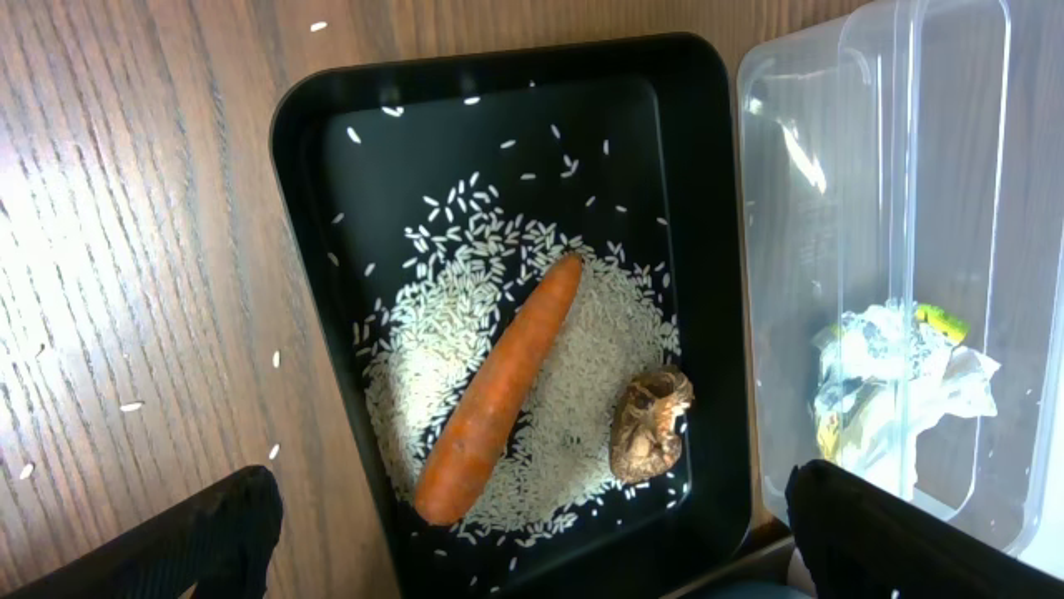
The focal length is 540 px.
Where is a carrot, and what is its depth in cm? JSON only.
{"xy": [467, 450], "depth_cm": 23.4}
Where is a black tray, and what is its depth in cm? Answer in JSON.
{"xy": [634, 92], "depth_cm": 25.8}
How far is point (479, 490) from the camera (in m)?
0.244
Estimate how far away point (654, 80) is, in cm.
25.7
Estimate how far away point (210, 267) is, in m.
0.204
